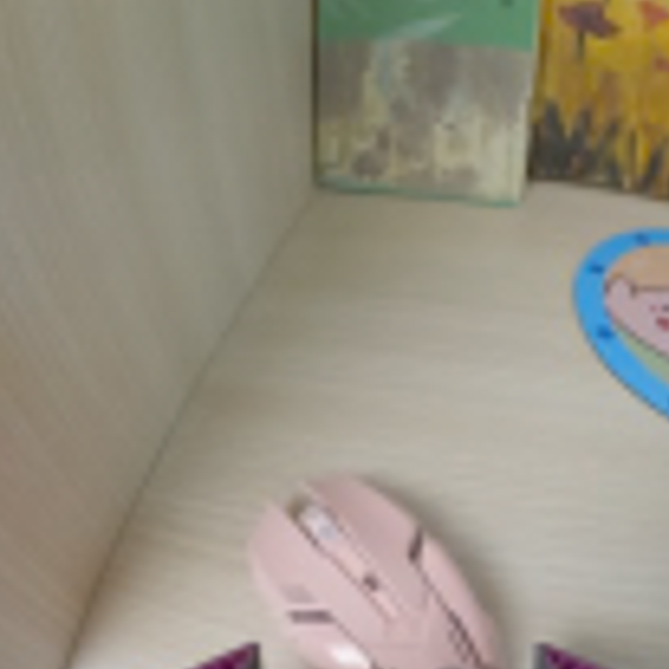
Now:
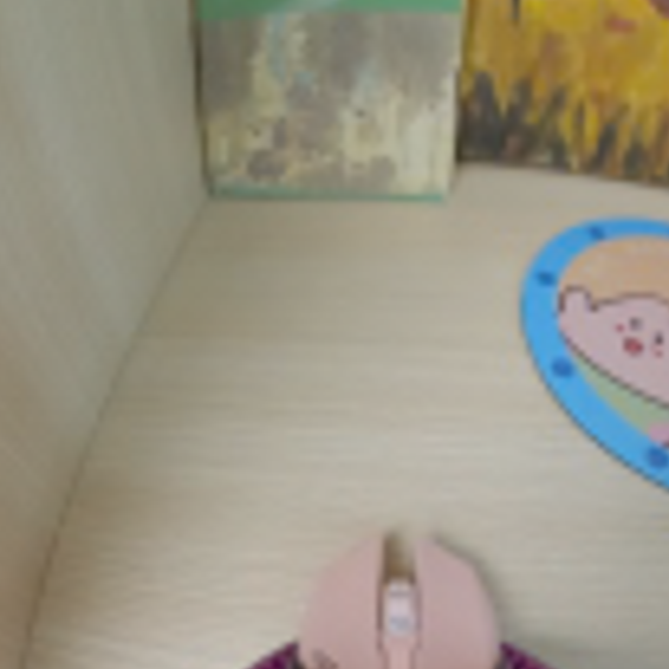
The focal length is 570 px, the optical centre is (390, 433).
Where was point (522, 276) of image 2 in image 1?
[577, 266]
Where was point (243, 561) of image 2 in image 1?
[337, 448]
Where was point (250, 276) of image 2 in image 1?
[352, 250]
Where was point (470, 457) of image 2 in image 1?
[526, 389]
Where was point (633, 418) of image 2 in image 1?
[660, 373]
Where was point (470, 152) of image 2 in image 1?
[541, 170]
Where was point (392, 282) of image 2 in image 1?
[470, 263]
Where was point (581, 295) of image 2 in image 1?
[624, 283]
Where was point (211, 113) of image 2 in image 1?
[324, 118]
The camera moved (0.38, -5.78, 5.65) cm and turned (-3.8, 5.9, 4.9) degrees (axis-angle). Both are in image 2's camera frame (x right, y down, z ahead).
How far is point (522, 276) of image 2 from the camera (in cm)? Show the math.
In image 1: (577, 266)
Lens distortion: too large to triangulate
Depth by eye ~ 30.8 cm
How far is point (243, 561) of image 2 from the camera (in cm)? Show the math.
In image 1: (337, 448)
Lens distortion: small
Without the rotation = (337, 448) rotated by (3.8, -5.9, -4.9) degrees = (277, 417)
Parallax in y = 417 - 561 = -144 px
Pixels from centre = 417 - 433 = -16 px
Depth = (focal length * move down - pixels from centre * move ahead) / parallax = (570 * (-5.78) - (-16) * 5.65) / (-144) = (-3294.6 - (-90.4)) / (-144) = -3204.2 / (-144) = 22.3 cm
